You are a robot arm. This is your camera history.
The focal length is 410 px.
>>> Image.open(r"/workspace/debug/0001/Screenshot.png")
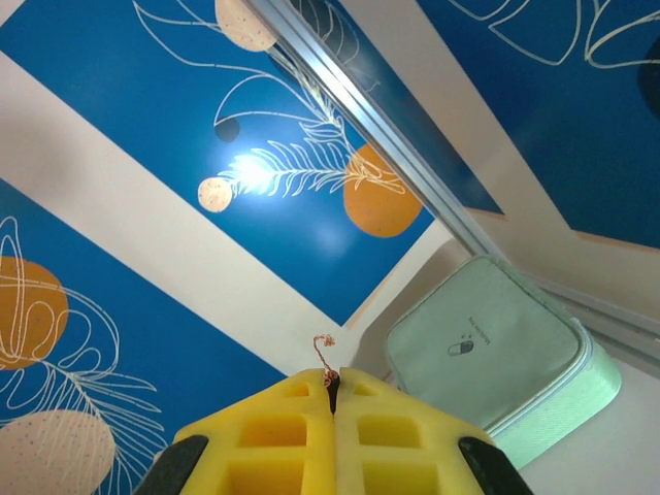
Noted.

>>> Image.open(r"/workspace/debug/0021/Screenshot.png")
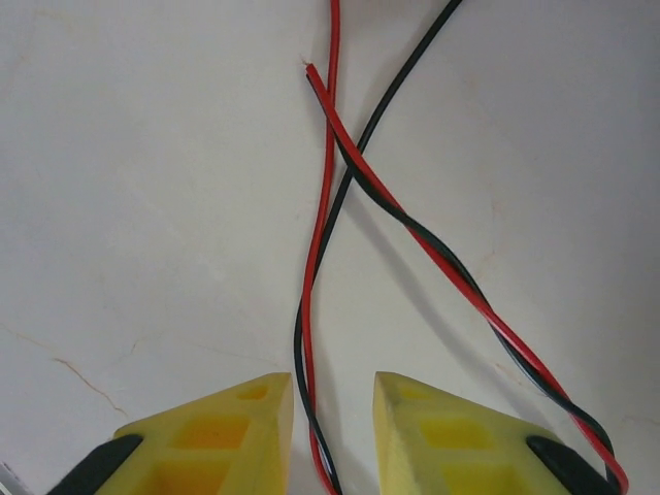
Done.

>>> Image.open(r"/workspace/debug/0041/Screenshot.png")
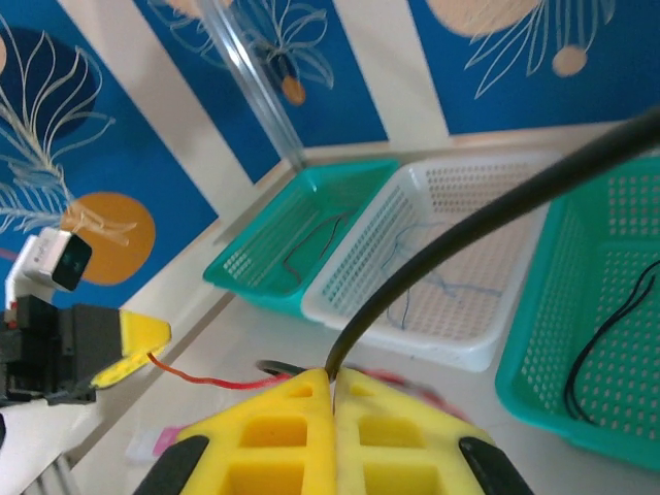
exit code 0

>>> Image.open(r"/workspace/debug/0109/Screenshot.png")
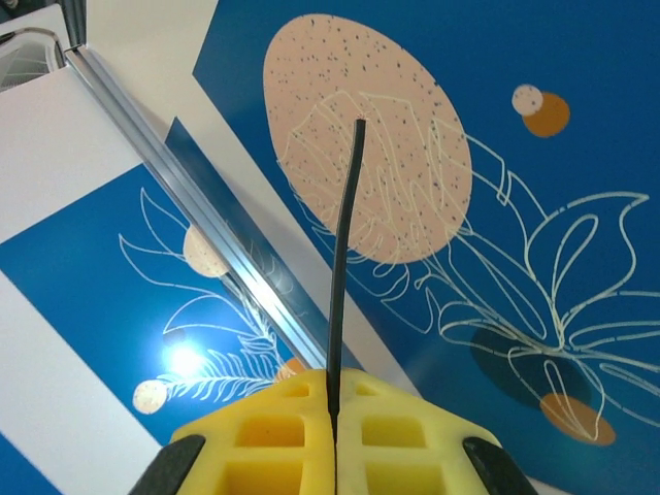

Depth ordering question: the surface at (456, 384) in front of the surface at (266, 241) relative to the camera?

yes

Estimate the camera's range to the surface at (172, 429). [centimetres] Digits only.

63.5

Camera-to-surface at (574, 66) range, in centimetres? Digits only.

19.9

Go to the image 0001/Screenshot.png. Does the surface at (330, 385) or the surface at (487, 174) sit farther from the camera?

surface at (487, 174)

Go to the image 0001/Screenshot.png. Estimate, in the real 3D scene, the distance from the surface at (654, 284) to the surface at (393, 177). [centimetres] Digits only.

37.3

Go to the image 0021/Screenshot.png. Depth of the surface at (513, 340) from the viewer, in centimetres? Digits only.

15.2

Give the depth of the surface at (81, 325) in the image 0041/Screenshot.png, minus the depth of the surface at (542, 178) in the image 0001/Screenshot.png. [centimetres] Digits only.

-15.5

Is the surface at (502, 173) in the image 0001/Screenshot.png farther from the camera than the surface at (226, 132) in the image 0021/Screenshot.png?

yes

